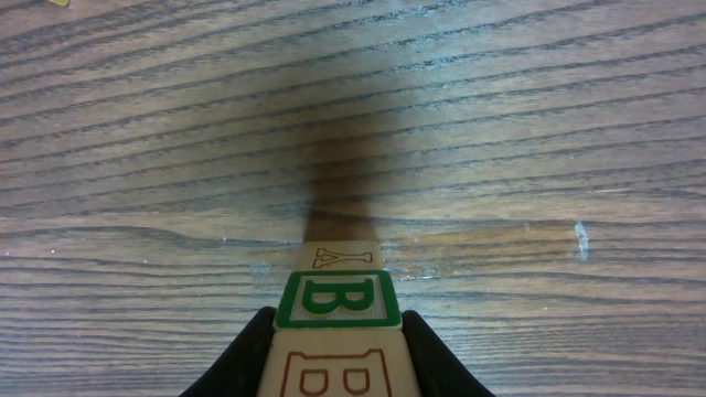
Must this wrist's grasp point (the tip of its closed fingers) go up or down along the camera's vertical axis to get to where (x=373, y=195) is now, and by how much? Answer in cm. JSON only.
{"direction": "up", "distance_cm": 3.5}

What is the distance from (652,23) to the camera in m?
0.118

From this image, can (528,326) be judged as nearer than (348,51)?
No

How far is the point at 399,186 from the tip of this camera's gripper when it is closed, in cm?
5.8

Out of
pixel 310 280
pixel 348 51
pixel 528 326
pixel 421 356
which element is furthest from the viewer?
pixel 528 326

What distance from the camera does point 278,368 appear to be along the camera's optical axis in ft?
0.232

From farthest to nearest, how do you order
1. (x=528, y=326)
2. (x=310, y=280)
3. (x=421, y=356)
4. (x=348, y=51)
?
(x=528, y=326) → (x=348, y=51) → (x=310, y=280) → (x=421, y=356)

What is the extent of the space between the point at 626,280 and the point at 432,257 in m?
0.078

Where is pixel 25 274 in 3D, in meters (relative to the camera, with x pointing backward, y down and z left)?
(-0.146, 0.032, 0.133)

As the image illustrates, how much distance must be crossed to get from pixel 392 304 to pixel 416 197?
5.4 centimetres

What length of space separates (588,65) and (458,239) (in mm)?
75

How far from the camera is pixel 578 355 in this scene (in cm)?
14.9

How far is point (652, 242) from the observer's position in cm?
13.7

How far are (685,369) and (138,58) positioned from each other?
0.249m

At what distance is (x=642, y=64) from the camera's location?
121 mm

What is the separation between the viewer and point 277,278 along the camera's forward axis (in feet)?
0.471

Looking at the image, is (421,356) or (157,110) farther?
(157,110)

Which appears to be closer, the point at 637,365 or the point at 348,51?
the point at 348,51

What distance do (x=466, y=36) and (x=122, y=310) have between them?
0.171 metres

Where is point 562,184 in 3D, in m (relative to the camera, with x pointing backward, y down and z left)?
(-0.132, -0.005, -0.079)

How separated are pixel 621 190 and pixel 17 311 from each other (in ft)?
0.813

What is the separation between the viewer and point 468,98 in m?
0.125

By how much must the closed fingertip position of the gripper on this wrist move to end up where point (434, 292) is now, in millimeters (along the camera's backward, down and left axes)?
(-49, 4, -34)

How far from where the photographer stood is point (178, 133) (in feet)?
0.428

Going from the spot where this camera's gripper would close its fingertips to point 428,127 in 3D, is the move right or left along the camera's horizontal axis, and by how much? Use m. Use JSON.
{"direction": "right", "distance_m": 0.028}

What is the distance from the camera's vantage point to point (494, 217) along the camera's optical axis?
0.445ft

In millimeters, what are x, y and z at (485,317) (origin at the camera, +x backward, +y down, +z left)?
(-146, 49, -56)
